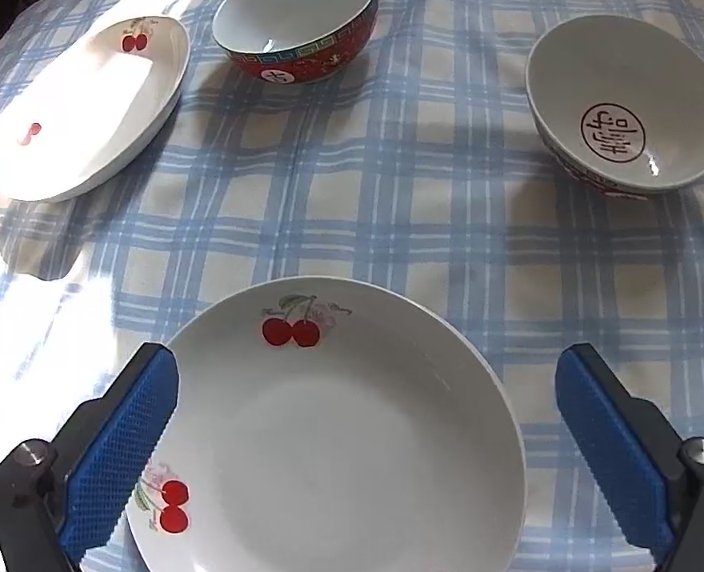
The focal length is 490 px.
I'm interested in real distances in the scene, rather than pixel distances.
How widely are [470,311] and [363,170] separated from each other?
0.10m

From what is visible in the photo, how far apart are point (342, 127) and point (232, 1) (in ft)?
0.43

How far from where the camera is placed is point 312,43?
0.25 m

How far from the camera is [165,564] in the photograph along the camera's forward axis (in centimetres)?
20.4

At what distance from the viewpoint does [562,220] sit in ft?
0.80

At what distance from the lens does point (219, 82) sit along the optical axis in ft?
1.05

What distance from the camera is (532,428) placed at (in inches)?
8.39

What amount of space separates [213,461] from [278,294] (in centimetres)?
9.4

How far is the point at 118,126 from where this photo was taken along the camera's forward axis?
0.33 meters

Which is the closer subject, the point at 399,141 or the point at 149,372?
the point at 149,372

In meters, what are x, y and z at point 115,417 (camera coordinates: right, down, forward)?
(-0.044, 0.026, 0.084)

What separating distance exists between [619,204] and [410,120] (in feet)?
0.43

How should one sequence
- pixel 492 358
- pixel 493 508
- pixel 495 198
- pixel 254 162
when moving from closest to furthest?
pixel 493 508, pixel 492 358, pixel 495 198, pixel 254 162

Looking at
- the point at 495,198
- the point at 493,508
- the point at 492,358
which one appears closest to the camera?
the point at 493,508

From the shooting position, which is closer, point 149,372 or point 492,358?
point 149,372

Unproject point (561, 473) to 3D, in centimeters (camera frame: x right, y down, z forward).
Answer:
(9.4, 8.9, 20.3)

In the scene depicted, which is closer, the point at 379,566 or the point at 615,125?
the point at 379,566

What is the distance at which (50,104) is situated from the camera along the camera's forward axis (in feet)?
1.18

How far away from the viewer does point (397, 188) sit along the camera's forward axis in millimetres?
267

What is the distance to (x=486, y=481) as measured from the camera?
0.20m

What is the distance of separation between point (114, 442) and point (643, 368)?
22.3cm

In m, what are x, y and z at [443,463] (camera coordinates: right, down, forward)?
(0.040, 0.081, 0.211)
